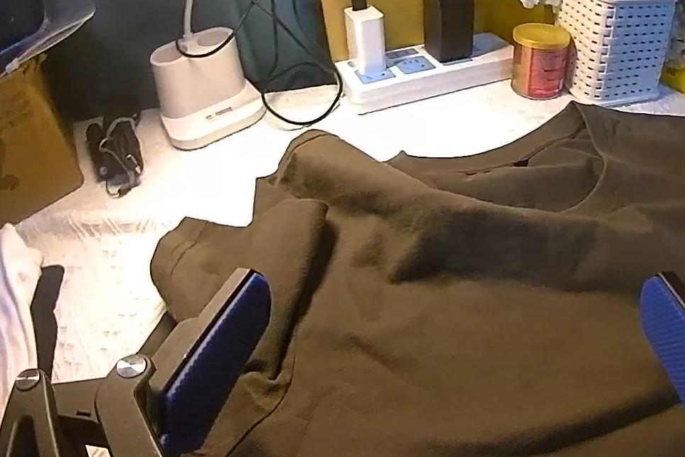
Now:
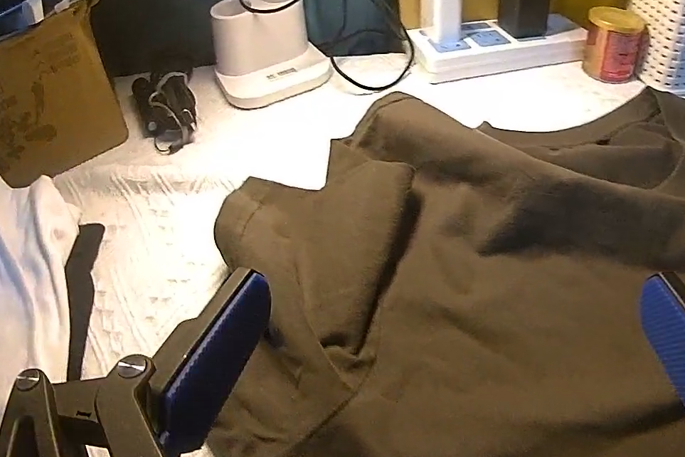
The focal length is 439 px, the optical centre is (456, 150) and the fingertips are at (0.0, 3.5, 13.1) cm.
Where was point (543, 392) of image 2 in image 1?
[445, 416]
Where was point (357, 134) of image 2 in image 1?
[279, 172]
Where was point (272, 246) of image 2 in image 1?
[198, 283]
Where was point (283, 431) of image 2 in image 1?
[210, 447]
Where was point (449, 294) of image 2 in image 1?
[359, 322]
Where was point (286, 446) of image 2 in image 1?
out of view
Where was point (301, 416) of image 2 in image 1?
[224, 434]
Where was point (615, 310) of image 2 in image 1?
[521, 335]
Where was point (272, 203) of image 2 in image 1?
[203, 242]
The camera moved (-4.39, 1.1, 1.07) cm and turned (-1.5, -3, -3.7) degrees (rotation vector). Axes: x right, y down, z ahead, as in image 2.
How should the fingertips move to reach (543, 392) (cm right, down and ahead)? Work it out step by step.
Match in image 1: (445, 416)
Lens distortion: too large to triangulate
Estimated depth ≈ 17.6 cm
Right of the camera ≈ 4.0 cm
Down from the camera ≈ 11.1 cm
Offset = (right, down, depth) - fingertips = (4.0, 11.1, 17.6) - (0.0, 3.5, 13.1) = (4.0, 7.6, 4.5) cm
Between the fingers? no
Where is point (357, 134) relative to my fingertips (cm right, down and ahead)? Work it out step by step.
Match in image 1: (279, 172)
Lens distortion: too large to triangulate
Estimated depth ≈ 28.9 cm
Right of the camera = (x - centre x) · depth / focal length = (357 - 456) · 28.9 / 439 = -6.5 cm
Down from the camera = (y - centre y) · depth / focal length = (134 - 150) · 28.9 / 439 = -1.1 cm
Offset = (right, down, depth) - fingertips = (-6.5, -1.1, 28.9) - (0.0, 3.5, 13.1) = (-6.5, -4.6, 15.8) cm
Between the fingers? no
